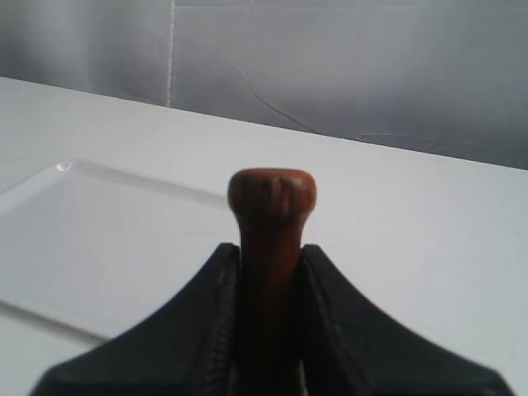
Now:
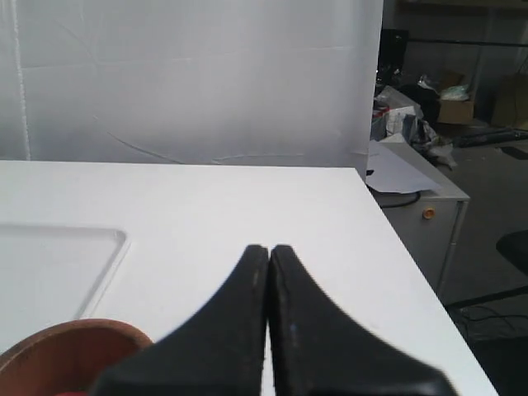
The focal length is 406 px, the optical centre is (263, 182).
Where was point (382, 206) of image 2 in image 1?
out of view
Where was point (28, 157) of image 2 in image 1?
[167, 104]
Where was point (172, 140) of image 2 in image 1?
[315, 106]
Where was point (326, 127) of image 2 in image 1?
[509, 116]
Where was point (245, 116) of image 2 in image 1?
[407, 89]
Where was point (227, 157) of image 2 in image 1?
[372, 135]
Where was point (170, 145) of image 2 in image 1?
[311, 111]
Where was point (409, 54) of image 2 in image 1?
out of view
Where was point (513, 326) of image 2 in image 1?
out of view
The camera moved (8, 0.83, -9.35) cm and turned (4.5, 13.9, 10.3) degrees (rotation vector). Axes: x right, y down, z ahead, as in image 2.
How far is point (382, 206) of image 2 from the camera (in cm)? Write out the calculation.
Match in image 1: out of view, so can't triangulate
Depth ≈ 117.1 cm
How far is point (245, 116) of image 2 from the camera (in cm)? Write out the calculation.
Match in image 1: (407, 89)
Lens distortion: small
Corrected for the turn = (407, 89) rotated by (-4.5, -13.9, -10.3) degrees = (287, 112)
Disparity in x = 287 - 245 = 42 px
Pixels from centre = 287 - 263 = 24 px
Depth = (focal length * move right - pixels from centre * move ahead) / disparity = (406 * 8 - 24 * (-9.35)) / 42 = (3248 - (-224.4)) / 42 = 3472.4 / 42 = 82.7 cm
